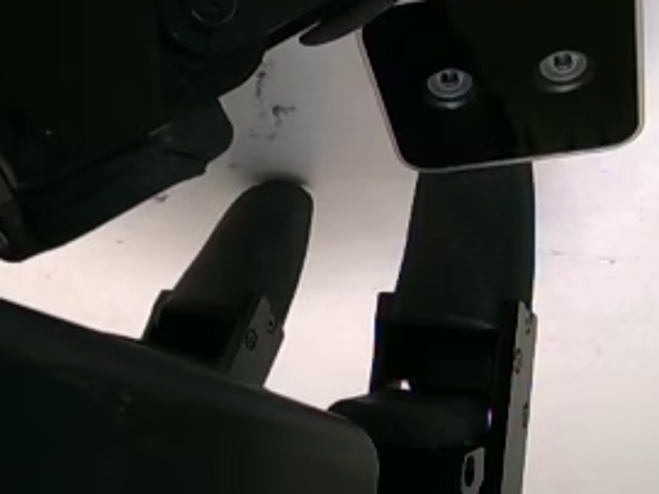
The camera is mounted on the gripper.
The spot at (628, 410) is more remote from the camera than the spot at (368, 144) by 16.9 centimeters.
